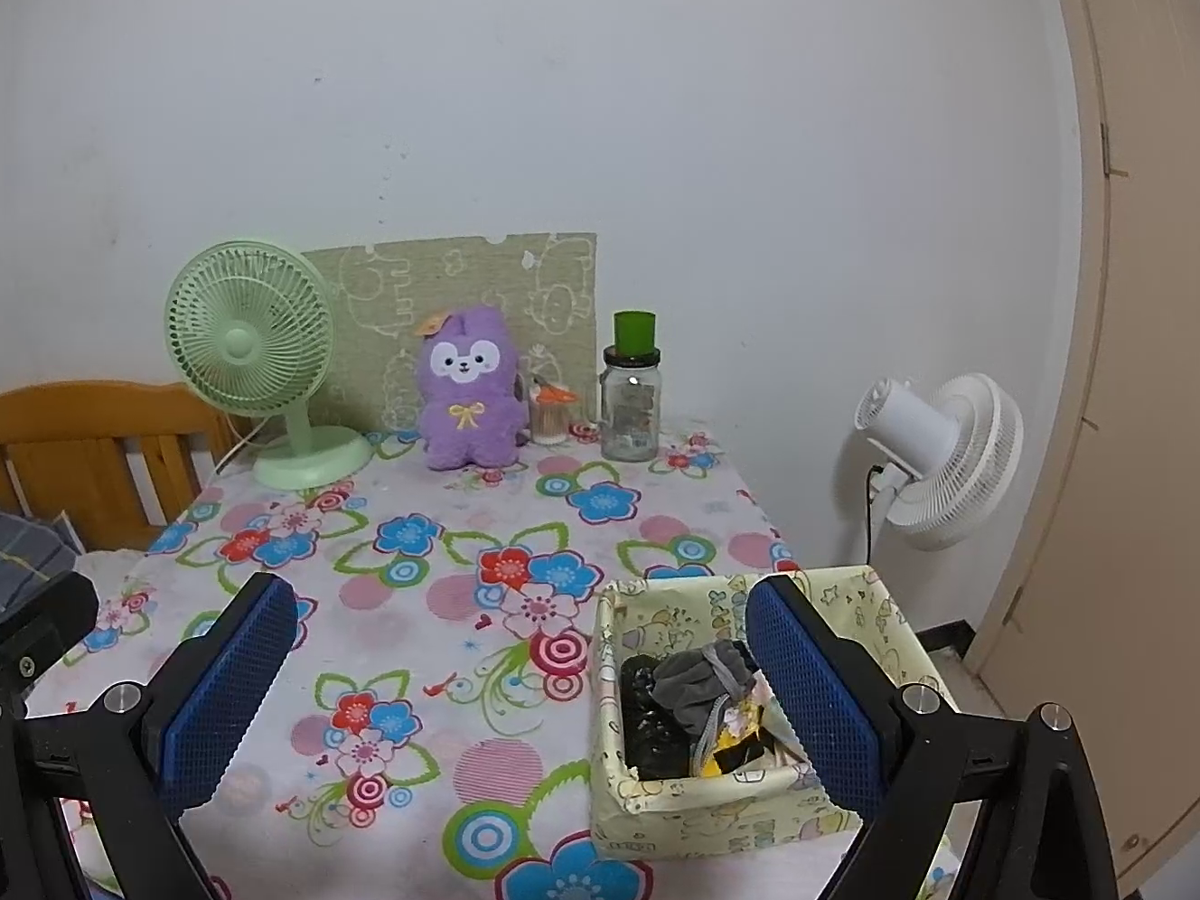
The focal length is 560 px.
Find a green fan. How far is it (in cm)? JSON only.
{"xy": [254, 355], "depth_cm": 58.1}
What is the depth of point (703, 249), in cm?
75.9
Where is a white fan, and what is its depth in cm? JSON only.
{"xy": [941, 464], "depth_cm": 65.8}
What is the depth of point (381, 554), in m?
0.558
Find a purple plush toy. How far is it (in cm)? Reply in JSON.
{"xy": [468, 391], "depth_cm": 71.7}
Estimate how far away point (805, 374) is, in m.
0.826
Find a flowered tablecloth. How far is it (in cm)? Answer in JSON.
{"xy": [435, 581], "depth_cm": 51.3}
